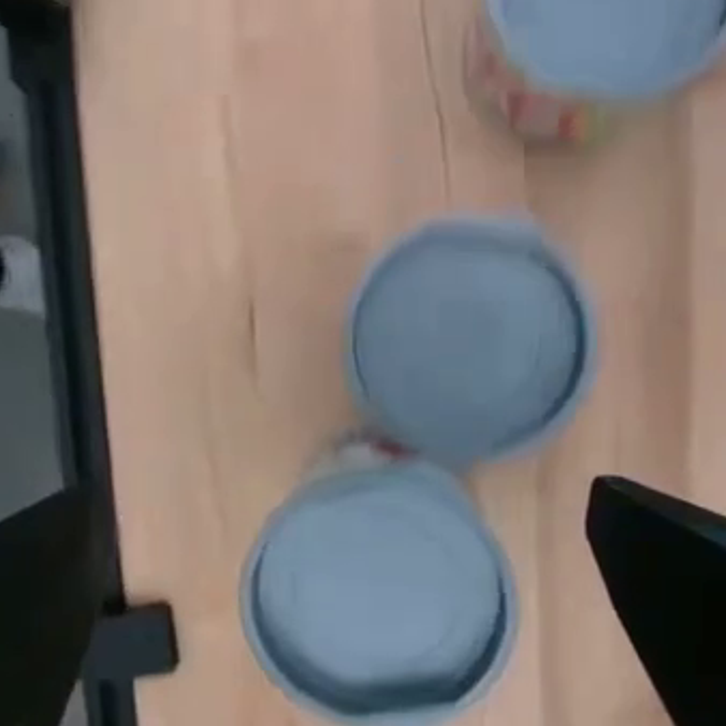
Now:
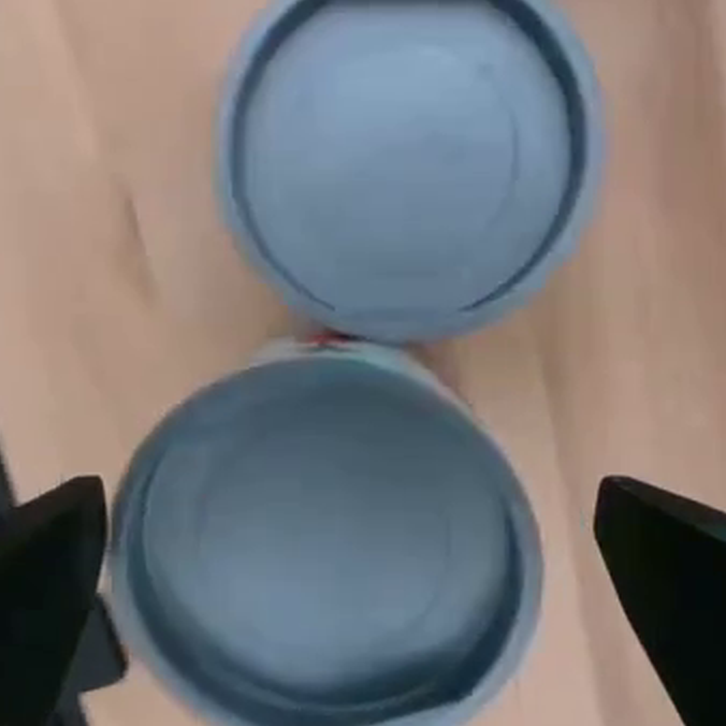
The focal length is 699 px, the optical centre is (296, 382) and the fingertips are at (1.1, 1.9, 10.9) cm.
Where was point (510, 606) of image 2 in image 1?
[491, 651]
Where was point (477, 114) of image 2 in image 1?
[515, 319]
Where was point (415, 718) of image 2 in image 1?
[427, 704]
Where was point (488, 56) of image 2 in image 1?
[527, 285]
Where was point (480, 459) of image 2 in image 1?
[487, 549]
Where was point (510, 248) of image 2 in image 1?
[528, 408]
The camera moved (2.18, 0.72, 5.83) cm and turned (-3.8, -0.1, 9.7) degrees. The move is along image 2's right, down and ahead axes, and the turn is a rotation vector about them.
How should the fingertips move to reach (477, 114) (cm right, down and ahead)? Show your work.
In image 1: (515, 319)
Lens distortion: small
Without the rotation = (515, 319) rotated by (3.8, 0.1, -9.7) degrees = (501, 235)
Parallax in y = 235 - 114 = 121 px
Pixels from centre = 235 - 382 = -147 px
Depth = (focal length * move down - pixels from centre * move ahead) / parallax = (699 * 0.72 - (-147) * 5.83) / 121 = (503.28 - (-857.01)) / 121 = 1360.29 / 121 = 11.2 cm
Right of the camera = (x - centre x) * depth / focal length = (477 - 296) * 11.2 / 699 = 2.9 cm
Down from the camera = (y - centre y) * depth / focal length = (114 - 382) * 11.2 / 699 = -4.3 cm
From the fingertips = (right, down, depth) - fingertips = (2.9, -4.3, 11.2) - (1.1, 1.9, 10.9) = (1.8, -6.2, 0.3) cm
Between the fingers? no
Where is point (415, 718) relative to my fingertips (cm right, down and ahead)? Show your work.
In image 1: (427, 704)
Lens distortion: small
Without the rotation = (427, 704) rotated by (3.8, 0.1, -9.7) degrees = (472, 624)
Parallax in y = 624 - 718 = -94 px
Pixels from centre = 624 - 382 = 242 px
Depth = (focal length * move down - pixels from centre * move ahead) / parallax = (699 * 0.72 - 242 * 5.83) / (-94) = (503.28 - 1410.86) / (-94) = -907.58 / (-94) = 9.7 cm
Right of the camera = (x - centre x) * depth / focal length = (415 - 296) * 9.7 / 699 = 1.7 cm
Down from the camera = (y - centre y) * depth / focal length = (718 - 382) * 9.7 / 699 = 4.7 cm
From the fingertips = (right, down, depth) - fingertips = (1.7, 4.7, 9.7) - (1.1, 1.9, 10.9) = (0.6, 2.8, -1.2) cm
Between the fingers? no
